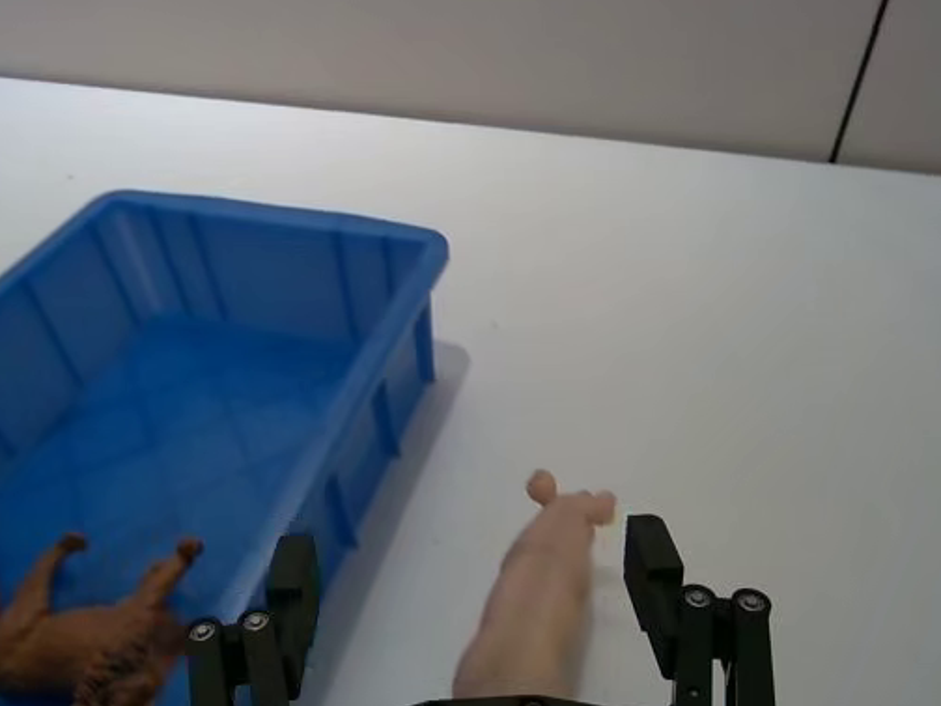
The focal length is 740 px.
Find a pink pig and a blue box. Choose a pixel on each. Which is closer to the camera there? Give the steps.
Pink pig: pixel (521, 654), depth ≈ 20.3 cm
Blue box: pixel (206, 367), depth ≈ 36.2 cm
Depths: 20.3 < 36.2
Closer: pink pig
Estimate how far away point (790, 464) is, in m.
0.31
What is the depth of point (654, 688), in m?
0.24
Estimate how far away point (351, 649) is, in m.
0.26
